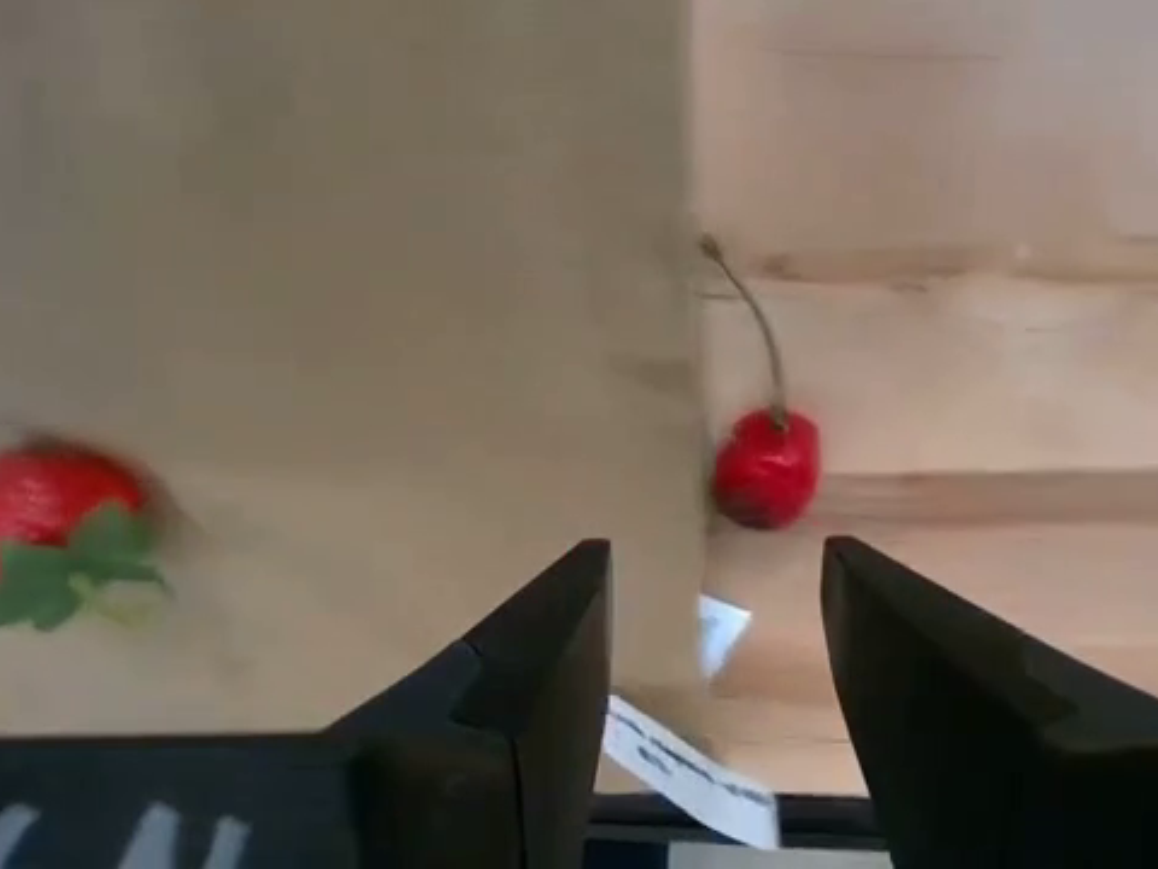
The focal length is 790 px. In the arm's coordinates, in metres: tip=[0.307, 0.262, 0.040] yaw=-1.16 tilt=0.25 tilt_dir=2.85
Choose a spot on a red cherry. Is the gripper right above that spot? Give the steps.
Red cherry: at (770, 455)
Where the gripper would land: (747, 437)
Error right in the picture ≈ 0.004 m
Error up in the picture ≈ -0.002 m
Picture right, in the arm's axes = (cos(yaw), sin(yaw)) = (cos(-1.16), sin(-1.16)) = (0.399, -0.917)
Picture up, in the arm's axes = (-sin(yaw), cos(yaw)) = (0.917, 0.399)
Move = error right × picture right + error up × picture up = 0.004 × (0.399, -0.917) + (-0.002) × (0.917, 0.399) = (0.000, -0.004) m
Target = tip + move = (0.307, 0.262) + (0.000, -0.004) = (0.307, 0.258) m
Distance to move = √(0.000² + (-0.004)²) = 0.004 m
Lined up (within 0.02 m)? 0.004 < 0.02, so yes
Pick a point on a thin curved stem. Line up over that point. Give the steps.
Thin curved stem: at (705, 242)
Where the gripper would land: (747, 437)
Error right in the picture ≈ -0.010 m
Error up in the picture ≈ 0.032 m
Picture right, in the arm's axes = (cos(yaw), sin(yaw)) = (cos(-1.16), sin(-1.16)) = (0.399, -0.917)
Picture up, in the arm's axes = (-sin(yaw), cos(yaw)) = (0.917, 0.399)
Move = error right × picture right + error up × picture up = -0.010 × (0.399, -0.917) + 0.032 × (0.917, 0.399) = (0.025, 0.022) m
Target = tip + move = (0.307, 0.262) + (0.025, 0.022) = (0.332, 0.284) m
Distance to move = √(0.025² + 0.022²) = 0.033 m
Lined up before the move (within 0.02 m)? 0.033 ≥ 0.02, so no
